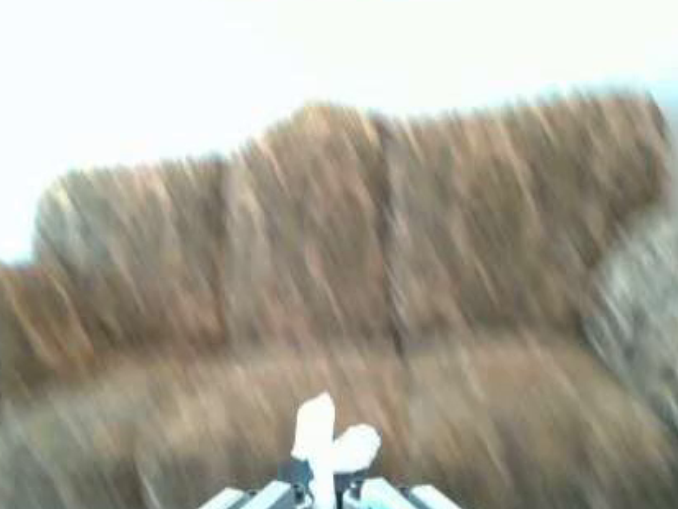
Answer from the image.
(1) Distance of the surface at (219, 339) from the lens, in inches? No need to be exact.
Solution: Around 66 inches.
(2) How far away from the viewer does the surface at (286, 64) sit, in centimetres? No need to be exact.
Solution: Estimated at 195 centimetres.
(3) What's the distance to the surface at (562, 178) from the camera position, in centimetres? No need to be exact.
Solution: Approximately 156 centimetres.
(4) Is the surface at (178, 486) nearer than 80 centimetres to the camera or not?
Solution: No
